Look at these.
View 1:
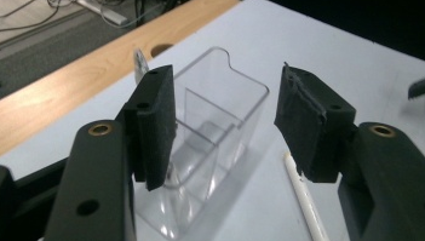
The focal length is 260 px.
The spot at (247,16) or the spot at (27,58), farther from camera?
The spot at (27,58) is further.
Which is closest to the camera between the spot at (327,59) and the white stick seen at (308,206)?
That would be the white stick seen at (308,206).
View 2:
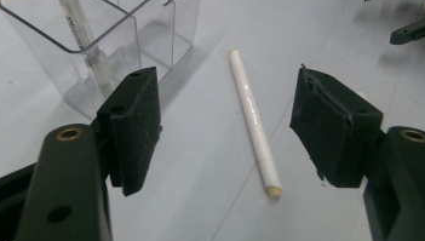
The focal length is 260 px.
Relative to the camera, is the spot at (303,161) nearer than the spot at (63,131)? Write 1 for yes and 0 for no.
0
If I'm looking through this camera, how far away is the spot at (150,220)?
It's roughly 191 mm from the lens.
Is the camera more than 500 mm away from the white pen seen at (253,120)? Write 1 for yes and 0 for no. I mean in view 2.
0
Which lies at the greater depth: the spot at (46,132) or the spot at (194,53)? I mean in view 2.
The spot at (194,53) lies farther out.
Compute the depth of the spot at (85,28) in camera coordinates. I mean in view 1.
I'd estimate 1437 mm.
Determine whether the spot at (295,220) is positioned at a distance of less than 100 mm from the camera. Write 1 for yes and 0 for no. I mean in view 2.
0
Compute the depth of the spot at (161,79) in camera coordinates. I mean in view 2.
It's roughly 246 mm from the lens.
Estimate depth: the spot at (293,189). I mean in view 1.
Looks like 258 mm.
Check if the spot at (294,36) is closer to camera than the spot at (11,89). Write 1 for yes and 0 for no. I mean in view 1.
1
